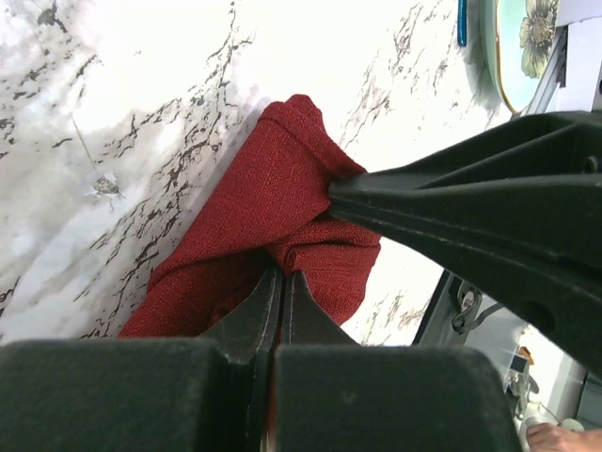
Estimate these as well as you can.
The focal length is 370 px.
Operator: Depth reading at the spot at pixel (70, 81) (cm)? Tell me briefly.
Robot: Estimated at 9.5 cm.
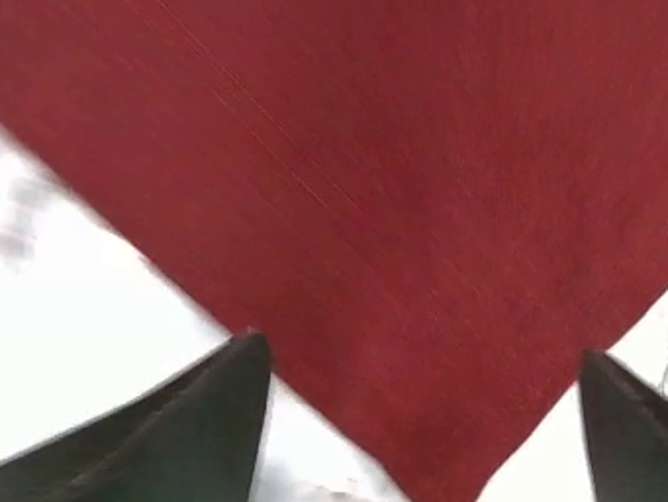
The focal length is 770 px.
Operator: Depth reading at the spot at pixel (608, 387) (cm)? Tell me briefly.
Robot: Estimated at 11.8 cm.
